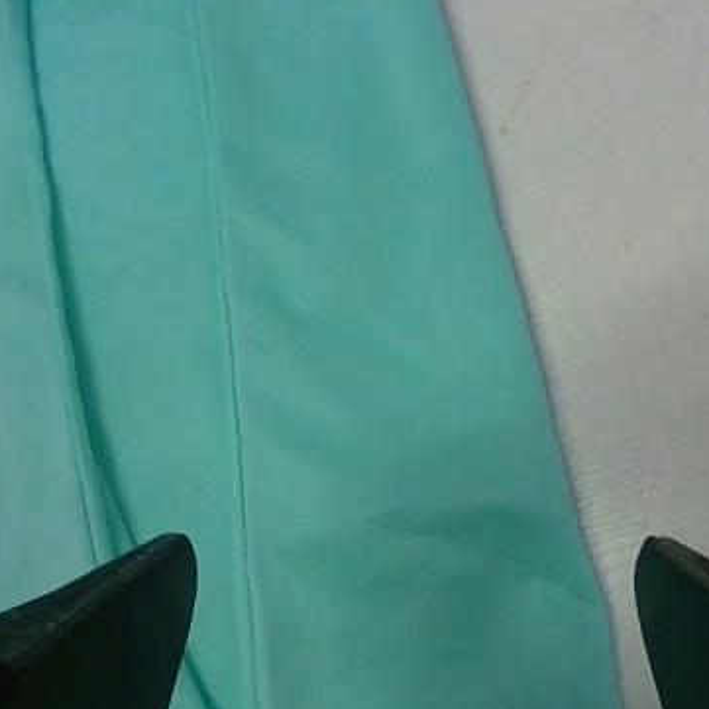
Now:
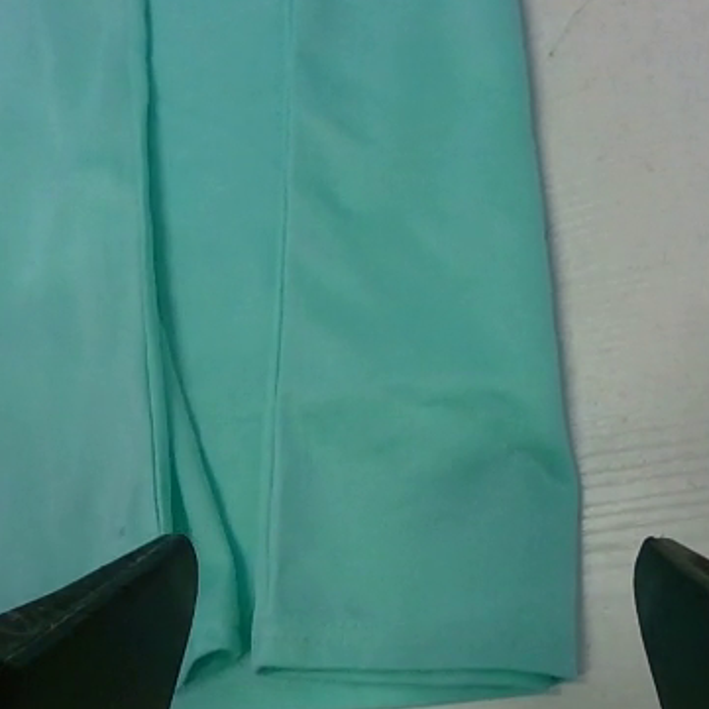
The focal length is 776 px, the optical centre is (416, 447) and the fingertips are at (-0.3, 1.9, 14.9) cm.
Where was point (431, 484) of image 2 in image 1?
[440, 622]
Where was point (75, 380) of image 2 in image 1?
out of view
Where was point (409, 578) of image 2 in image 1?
out of view
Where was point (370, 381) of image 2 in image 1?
[353, 511]
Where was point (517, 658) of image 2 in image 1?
out of view
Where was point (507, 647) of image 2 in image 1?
out of view
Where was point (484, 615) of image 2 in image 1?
out of view
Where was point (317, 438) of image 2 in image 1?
[300, 581]
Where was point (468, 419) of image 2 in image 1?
[473, 544]
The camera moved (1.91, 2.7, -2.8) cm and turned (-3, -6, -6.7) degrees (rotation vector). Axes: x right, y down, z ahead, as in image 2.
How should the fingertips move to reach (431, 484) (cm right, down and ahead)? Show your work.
Match in image 1: (440, 622)
Lens distortion: small
Corrected for the turn = (440, 622) rotated by (3, 6, 6.7) degrees = (503, 587)
Shift in y = 587 - 484 = 103 px
Pixels from centre = 587 - 447 = 140 px
Depth = (focal length * move down - pixels from centre * move ahead) / shift = (776 * 2.7 - 140 * (-2.8)) / 103 = (2095.2 - (-392)) / 103 = 2487.2 / 103 = 24.1 cm
Right of the camera = (x - centre x) * depth / focal length = (431 - 416) * 24.1 / 776 = 0.5 cm
Down from the camera = (y - centre y) * depth / focal length = (484 - 447) * 24.1 / 776 = 1.1 cm
Offset = (right, down, depth) - fingertips = (0.5, 1.1, 24.1) - (-0.3, 1.9, 14.9) = (0.8, -0.8, 9.2) cm
Between the fingers? no
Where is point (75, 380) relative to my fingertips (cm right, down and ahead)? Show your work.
Match in image 1: out of view, so can't triangulate
Estimated depth ≈ 30.3 cm
Right of the camera = (x - centre x) * depth / focal length = (75 - 416) * 30.3 / 776 = -13.3 cm
Down from the camera = (y - centre y) * depth / focal length = (380 - 447) * 30.3 / 776 = -2.6 cm
Offset = (right, down, depth) - fingertips = (-13.3, -2.6, 30.3) - (-0.3, 1.9, 14.9) = (-13.0, -4.5, 15.4) cm
Between the fingers? no
